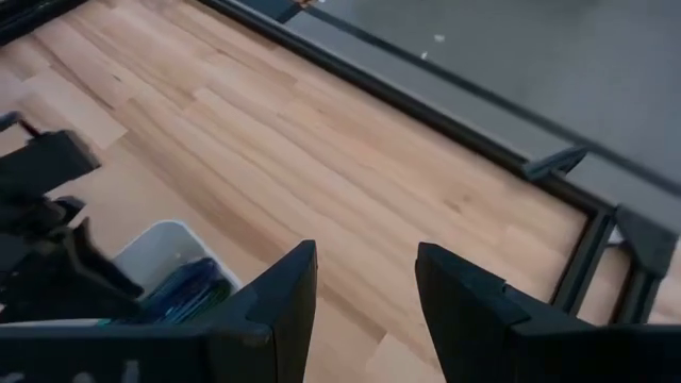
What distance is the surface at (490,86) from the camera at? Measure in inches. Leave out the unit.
57.5
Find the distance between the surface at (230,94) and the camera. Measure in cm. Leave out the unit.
50.3
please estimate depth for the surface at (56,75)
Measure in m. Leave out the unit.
0.524
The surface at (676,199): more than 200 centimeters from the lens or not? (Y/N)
N
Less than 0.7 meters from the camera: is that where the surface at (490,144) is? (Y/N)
Y
